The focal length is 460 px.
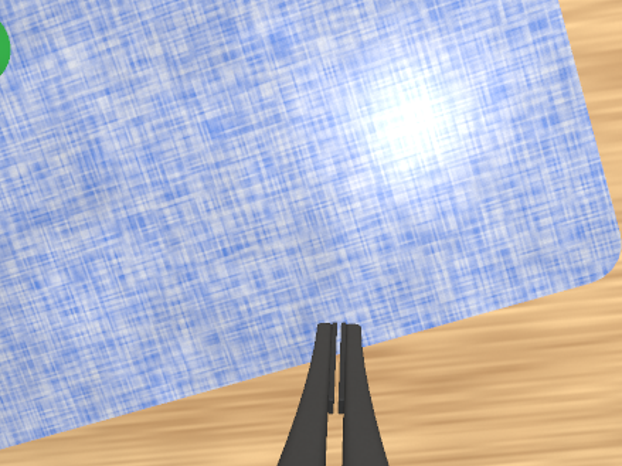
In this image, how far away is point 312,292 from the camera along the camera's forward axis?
8.23 inches

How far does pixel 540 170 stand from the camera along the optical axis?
0.186 metres

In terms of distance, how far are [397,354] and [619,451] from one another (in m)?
0.109

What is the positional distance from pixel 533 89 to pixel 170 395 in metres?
0.210

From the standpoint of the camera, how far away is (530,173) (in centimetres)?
18.7

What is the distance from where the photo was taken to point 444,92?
0.610 ft

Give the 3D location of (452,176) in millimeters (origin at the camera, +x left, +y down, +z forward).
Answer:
(-60, -24, 192)

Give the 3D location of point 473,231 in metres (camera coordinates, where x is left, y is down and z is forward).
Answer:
(-0.070, -0.001, 0.194)

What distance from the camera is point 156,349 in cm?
22.4

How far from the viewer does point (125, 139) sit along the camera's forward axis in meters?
0.208

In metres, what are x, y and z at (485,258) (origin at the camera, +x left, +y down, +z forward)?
(-0.075, 0.011, 0.196)

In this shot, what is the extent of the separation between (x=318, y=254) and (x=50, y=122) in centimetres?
13.1

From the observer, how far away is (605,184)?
0.602ft

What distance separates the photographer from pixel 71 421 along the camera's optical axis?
23.6cm

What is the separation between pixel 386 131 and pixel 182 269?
0.109 metres

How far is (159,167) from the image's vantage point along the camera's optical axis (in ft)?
0.684
